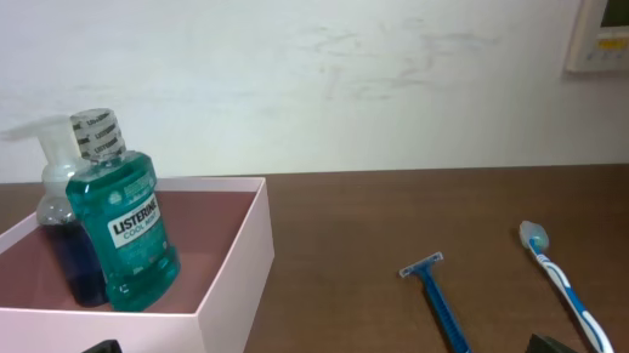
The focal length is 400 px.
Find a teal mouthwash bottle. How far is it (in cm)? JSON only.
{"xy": [112, 194], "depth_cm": 30.1}
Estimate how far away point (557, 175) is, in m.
0.585
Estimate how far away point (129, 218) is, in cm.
32.0
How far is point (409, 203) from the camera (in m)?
0.525
